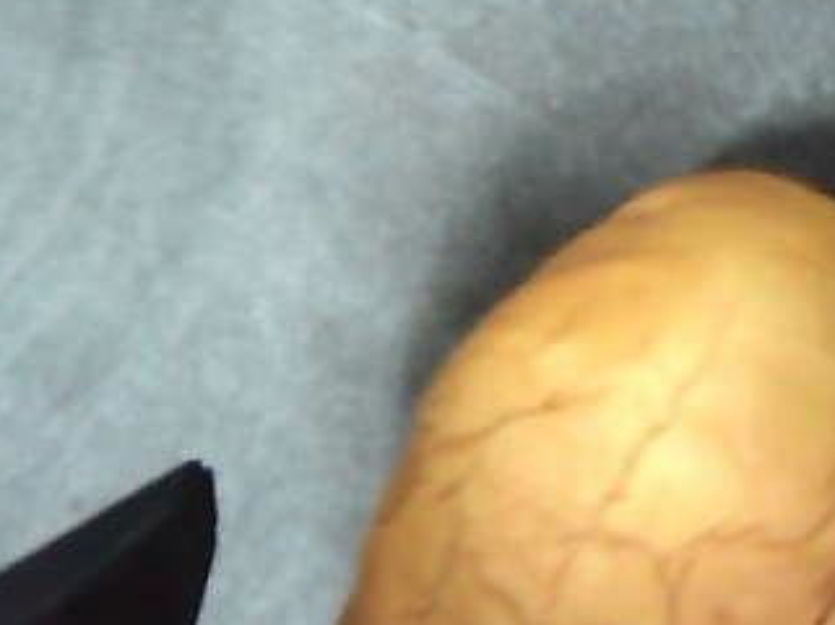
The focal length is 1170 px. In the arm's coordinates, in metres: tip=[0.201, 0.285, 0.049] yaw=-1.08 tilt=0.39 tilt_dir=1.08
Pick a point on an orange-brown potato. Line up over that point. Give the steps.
Orange-brown potato: at (636, 506)
Where the gripper would land: (586, 497)
Offset right in the image ≈ 0.009 m
Offset up in the image ≈ 0.006 m
Image right, in the arm's axes = (cos(yaw), sin(yaw)) = (cos(-1.08), sin(-1.08)) = (0.471, -0.882)
Image up, in the arm's axes = (-sin(yaw), cos(yaw)) = (0.882, 0.471)
Move = offset right × image right + offset up × image up = 0.009 × (0.471, -0.882) + 0.006 × (0.882, 0.471) = (0.010, -0.005) m
New position = tip + move = (0.201, 0.285) + (0.010, -0.005) = (0.211, 0.280) m
Distance to move = √(0.010² + (-0.005)²) = 0.011 m
Lined up already (within 0.02 m)? 0.011 < 0.02, so yes
